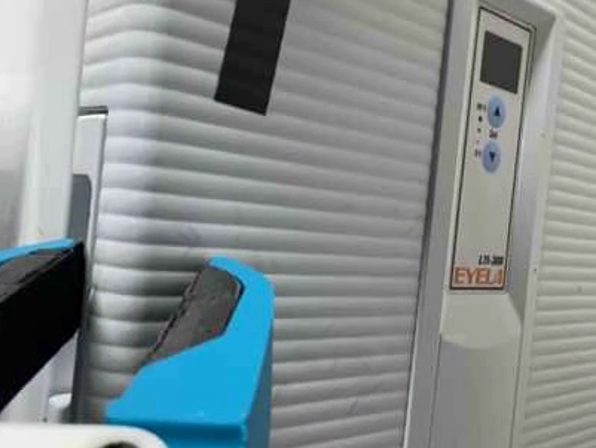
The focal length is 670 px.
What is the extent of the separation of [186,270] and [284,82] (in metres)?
0.058

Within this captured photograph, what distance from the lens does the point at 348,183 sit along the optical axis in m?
0.201

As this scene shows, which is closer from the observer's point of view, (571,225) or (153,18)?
(153,18)

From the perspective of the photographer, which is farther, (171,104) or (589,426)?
(589,426)

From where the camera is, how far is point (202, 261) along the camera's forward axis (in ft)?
0.562

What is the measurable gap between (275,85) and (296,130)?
14 millimetres

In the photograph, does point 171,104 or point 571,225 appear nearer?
point 171,104

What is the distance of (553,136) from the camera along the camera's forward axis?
26.0cm

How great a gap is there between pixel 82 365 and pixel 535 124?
184 mm

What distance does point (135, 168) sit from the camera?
0.161m

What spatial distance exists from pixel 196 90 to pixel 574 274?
189mm

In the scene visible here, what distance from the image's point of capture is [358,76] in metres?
0.202

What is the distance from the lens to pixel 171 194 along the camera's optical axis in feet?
0.544

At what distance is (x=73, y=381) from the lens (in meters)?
0.162

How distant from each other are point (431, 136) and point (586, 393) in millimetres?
150

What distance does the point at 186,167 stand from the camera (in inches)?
6.60

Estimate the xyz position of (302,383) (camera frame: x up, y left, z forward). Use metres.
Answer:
(-0.046, -0.001, 0.196)

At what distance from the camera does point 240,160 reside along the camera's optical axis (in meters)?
0.177

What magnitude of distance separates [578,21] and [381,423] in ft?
0.583

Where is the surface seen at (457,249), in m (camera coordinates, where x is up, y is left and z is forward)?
(-0.009, -0.057, 0.236)

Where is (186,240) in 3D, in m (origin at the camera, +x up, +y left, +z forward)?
(-0.004, 0.028, 0.169)
